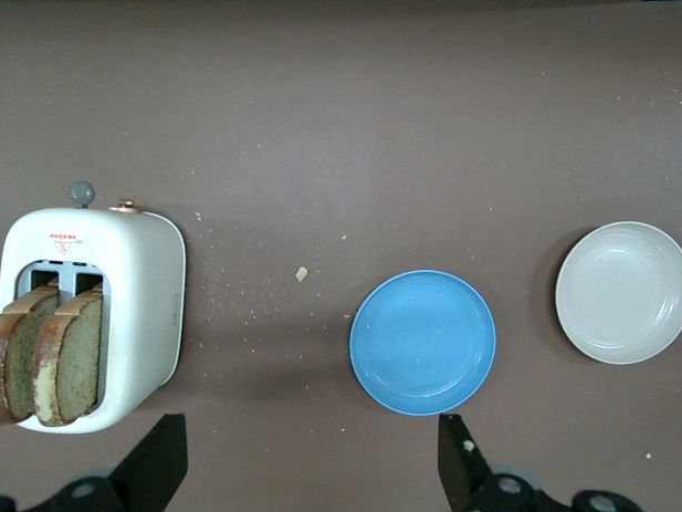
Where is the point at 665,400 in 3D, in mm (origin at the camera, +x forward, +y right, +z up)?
(621, 477, -213)

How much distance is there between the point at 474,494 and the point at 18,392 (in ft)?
1.32

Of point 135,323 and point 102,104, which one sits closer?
point 135,323

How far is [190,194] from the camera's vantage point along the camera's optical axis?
56.4 centimetres

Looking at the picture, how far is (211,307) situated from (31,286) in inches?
8.32

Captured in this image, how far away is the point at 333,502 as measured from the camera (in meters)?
0.60

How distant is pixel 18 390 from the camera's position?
1.175ft

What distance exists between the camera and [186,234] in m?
0.57

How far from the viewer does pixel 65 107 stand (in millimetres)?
548

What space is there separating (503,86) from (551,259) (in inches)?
9.71

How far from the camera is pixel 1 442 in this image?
0.57 metres

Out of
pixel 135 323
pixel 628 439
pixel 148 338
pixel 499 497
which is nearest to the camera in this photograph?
pixel 499 497

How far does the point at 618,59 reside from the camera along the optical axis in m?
0.59

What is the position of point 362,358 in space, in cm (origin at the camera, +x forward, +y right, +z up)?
(57.9, 2.8, -13.9)

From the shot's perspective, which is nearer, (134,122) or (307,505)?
(134,122)

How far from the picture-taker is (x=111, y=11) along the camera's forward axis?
0.55 m

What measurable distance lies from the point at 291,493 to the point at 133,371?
1.019 ft
